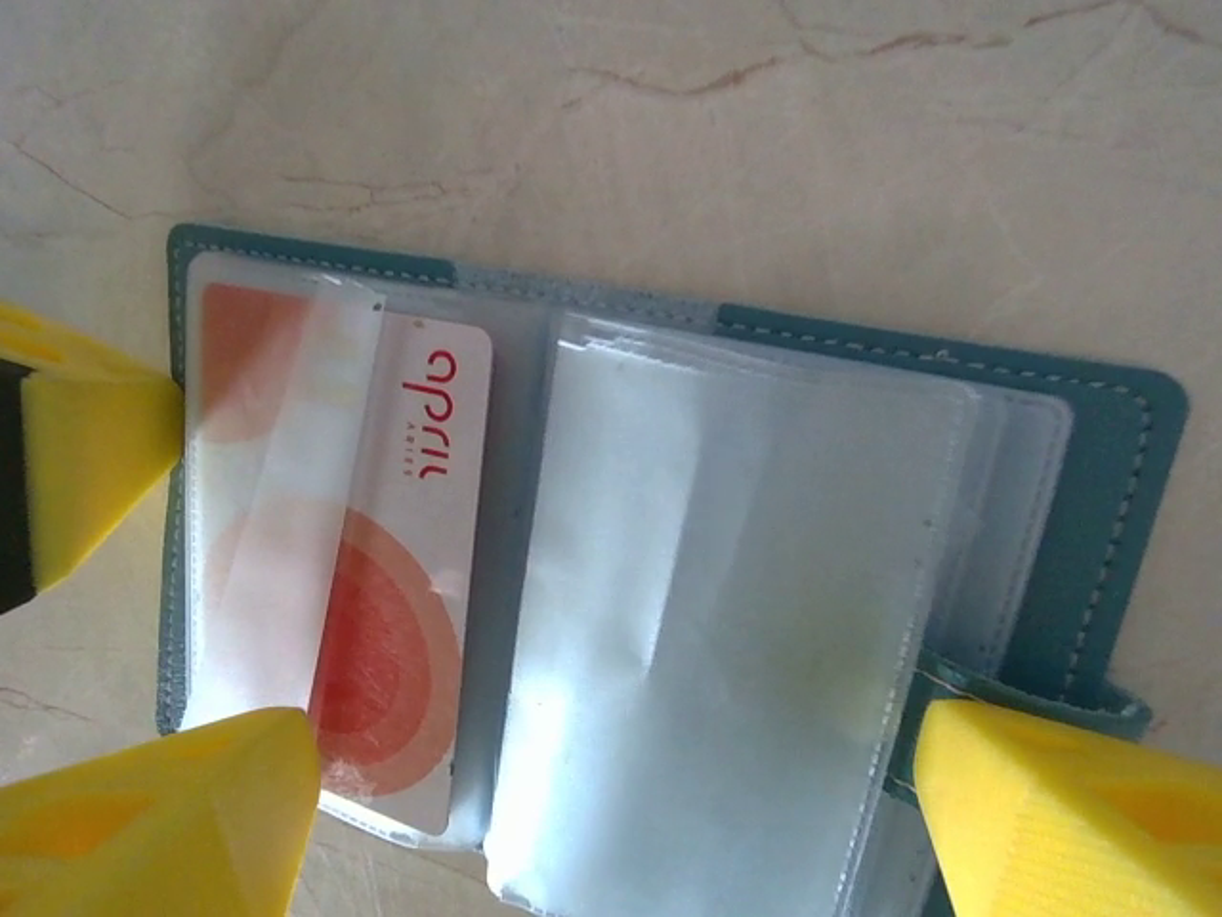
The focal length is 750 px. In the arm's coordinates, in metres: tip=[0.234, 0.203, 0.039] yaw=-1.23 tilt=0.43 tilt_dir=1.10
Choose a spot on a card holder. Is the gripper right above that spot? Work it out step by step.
Card holder: pixel (1045, 419)
Going straight down, the gripper lands at: (647, 686)
Offset right in the picture ≈ 0.052 m
Offset up in the picture ≈ 0.039 m
Picture right, in the arm's axes = (cos(yaw), sin(yaw)) = (cos(-1.23), sin(-1.23)) = (0.334, -0.942)
Picture up, in the arm's axes = (-sin(yaw), cos(yaw)) = (0.942, 0.334)
Move = offset right * picture right + offset up * picture up = 0.052 * (0.334, -0.942) + 0.039 * (0.942, 0.334) = (0.054, -0.036) m
New position = tip + move = (0.234, 0.203) + (0.054, -0.036) = (0.288, 0.167) m
Length of the move = sqrt(0.054^2 + (-0.036)^2) = 0.065 m
Lined up (within 0.02 m)? 0.065 >= 0.02, so no
